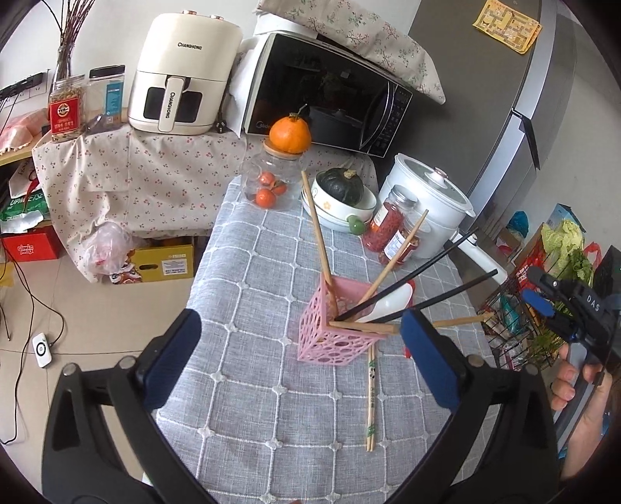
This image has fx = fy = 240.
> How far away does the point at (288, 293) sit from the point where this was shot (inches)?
I'd estimate 13.8 in.
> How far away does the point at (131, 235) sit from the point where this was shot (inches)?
I'd estimate 18.3 in.
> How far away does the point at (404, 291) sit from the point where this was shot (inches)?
I'd estimate 8.9 in.
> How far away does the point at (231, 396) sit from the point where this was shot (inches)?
I'd estimate 8.5 in.
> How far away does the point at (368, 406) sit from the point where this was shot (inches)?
I'd estimate 9.7 in.
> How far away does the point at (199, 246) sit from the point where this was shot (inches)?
I'd estimate 25.1 in.
